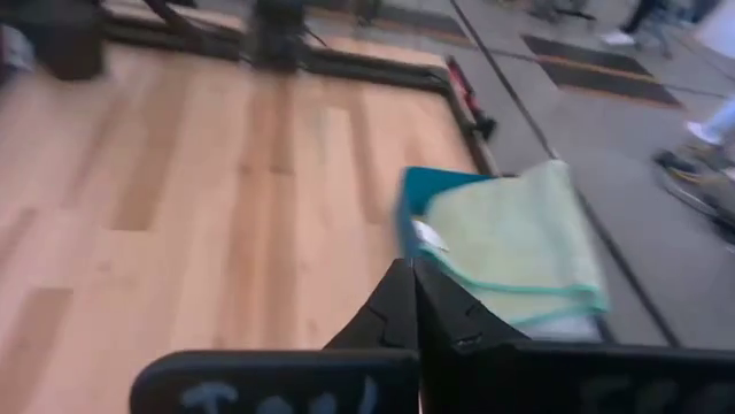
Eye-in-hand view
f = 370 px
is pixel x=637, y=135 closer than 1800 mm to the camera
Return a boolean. False
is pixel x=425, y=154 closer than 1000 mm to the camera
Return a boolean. True
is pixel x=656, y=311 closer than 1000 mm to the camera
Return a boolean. False
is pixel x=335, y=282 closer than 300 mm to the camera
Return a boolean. False
